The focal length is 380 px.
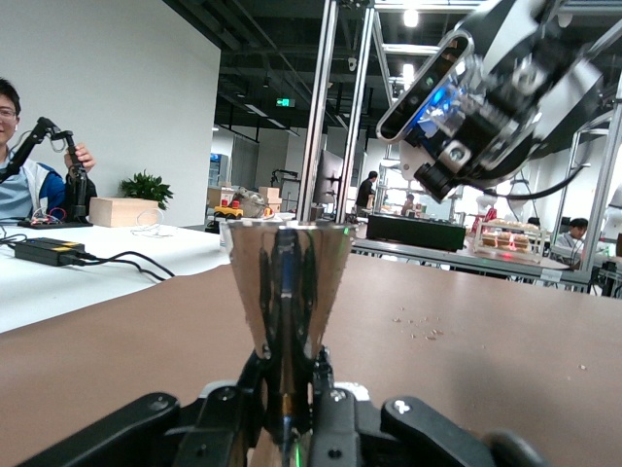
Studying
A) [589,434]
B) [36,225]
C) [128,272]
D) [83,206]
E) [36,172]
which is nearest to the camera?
[589,434]

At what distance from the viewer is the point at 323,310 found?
0.12 metres

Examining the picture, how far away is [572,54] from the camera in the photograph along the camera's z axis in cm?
25.6

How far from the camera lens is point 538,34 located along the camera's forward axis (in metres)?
0.26

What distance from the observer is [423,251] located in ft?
5.98

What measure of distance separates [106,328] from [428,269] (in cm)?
97.8

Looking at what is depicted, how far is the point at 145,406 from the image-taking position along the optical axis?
0.360 feet

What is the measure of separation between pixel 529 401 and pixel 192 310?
0.45 metres

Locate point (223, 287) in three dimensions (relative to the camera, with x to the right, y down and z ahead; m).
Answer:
(-0.169, 0.092, 0.699)

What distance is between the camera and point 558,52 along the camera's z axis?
256mm

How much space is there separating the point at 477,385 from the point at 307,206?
3.191ft

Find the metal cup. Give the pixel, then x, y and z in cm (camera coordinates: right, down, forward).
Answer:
(288, 281), at (-0.7, 1.2, 10.7)

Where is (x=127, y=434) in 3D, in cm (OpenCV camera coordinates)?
(-4.9, 5.1, 9.7)

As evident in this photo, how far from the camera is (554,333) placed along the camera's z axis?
68.6 centimetres

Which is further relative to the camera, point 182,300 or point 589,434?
point 182,300

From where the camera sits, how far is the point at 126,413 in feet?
0.35

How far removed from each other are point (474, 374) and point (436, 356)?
2.12 inches

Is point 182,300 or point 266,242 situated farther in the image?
point 182,300
